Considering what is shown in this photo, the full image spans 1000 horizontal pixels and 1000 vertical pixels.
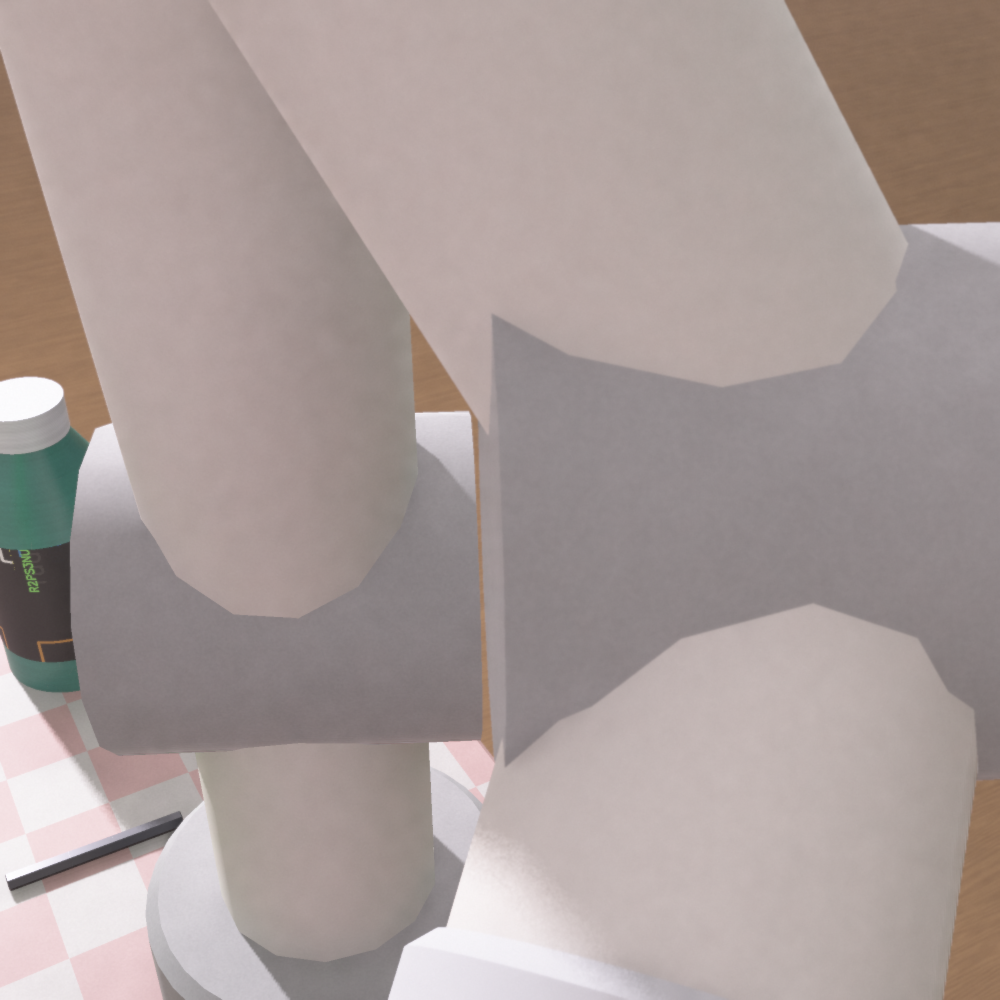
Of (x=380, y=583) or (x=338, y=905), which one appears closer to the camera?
(x=380, y=583)

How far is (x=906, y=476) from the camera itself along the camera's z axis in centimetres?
15.1

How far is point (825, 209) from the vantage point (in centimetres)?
15.4

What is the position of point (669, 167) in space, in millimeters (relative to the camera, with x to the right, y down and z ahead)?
(19, -37, 146)

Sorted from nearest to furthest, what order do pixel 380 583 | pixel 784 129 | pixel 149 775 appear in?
pixel 784 129
pixel 380 583
pixel 149 775

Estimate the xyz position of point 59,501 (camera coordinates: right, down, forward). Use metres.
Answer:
(-0.151, 0.001, 0.450)

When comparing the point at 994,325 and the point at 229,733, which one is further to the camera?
the point at 229,733

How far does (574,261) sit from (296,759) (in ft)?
0.628

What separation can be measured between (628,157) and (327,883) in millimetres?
241

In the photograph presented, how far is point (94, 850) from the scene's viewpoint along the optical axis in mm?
422

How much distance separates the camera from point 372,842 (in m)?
0.333

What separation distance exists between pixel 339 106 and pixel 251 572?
13.4 cm

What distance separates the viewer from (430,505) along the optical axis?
0.284m

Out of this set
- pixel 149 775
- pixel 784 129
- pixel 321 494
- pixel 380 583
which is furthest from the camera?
pixel 149 775

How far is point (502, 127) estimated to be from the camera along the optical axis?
14.4 cm

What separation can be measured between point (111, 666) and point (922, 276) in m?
0.190

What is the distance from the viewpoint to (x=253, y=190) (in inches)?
7.84

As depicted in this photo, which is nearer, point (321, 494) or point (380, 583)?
point (321, 494)

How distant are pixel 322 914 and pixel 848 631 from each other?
228 mm

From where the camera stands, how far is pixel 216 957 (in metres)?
0.353

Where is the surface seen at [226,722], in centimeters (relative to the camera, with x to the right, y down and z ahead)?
(-6.1, 4.9, 29.2)

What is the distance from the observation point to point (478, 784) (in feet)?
1.482

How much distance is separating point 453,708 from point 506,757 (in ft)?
0.433
